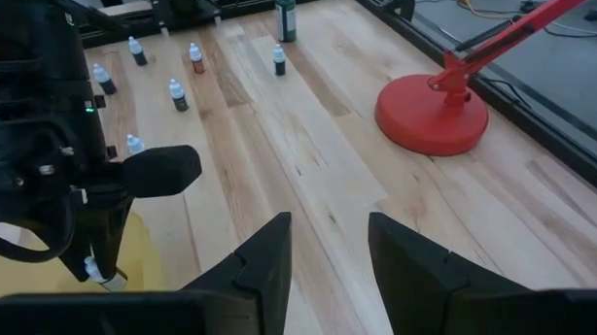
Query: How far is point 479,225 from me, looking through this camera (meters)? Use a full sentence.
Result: The estimated depth of point 479,225 from the camera is 0.335 meters.
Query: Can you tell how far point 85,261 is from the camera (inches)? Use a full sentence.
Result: The camera sees point 85,261 at a depth of 10.2 inches.
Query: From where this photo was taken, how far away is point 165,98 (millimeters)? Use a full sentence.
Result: The distance between the lens and point 165,98 is 498 millimeters.
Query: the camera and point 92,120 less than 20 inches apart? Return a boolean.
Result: true
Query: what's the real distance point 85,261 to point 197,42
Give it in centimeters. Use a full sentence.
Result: The distance from point 85,261 to point 197,42 is 47.5 centimeters.
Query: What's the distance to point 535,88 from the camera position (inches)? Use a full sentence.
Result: The range from the camera to point 535,88 is 75.5 inches.
